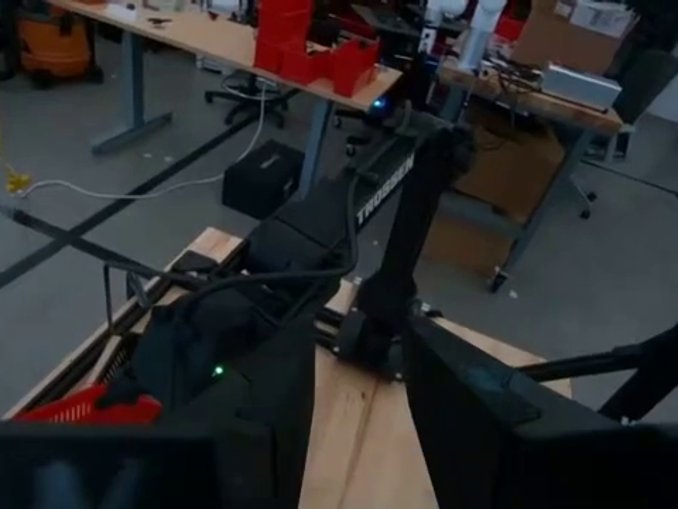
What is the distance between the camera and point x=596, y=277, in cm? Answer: 285.0
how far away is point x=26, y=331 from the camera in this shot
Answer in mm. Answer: 1609
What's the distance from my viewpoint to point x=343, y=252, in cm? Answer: 34.2
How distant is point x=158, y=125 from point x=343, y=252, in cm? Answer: 308.4
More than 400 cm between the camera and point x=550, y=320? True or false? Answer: false
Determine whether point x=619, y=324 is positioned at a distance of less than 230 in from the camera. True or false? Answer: true
